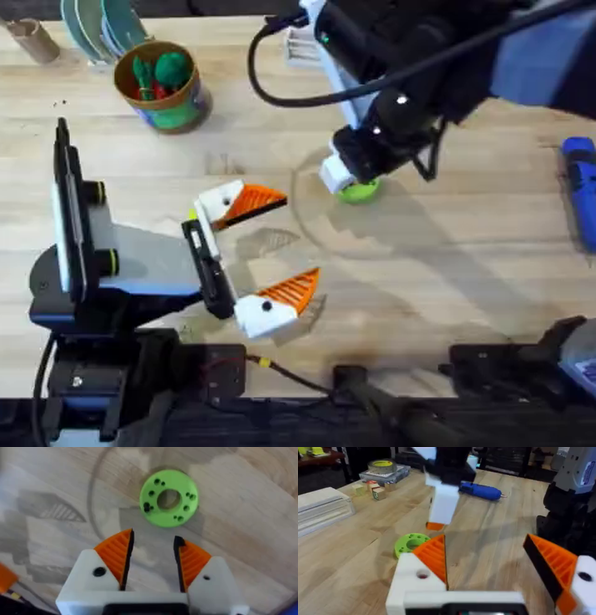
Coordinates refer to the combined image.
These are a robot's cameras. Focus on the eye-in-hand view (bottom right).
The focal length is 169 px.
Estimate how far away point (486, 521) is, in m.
0.523
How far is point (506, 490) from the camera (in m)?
0.735
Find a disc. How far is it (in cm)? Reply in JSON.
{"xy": [411, 544], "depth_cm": 40.3}
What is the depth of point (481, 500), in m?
0.639
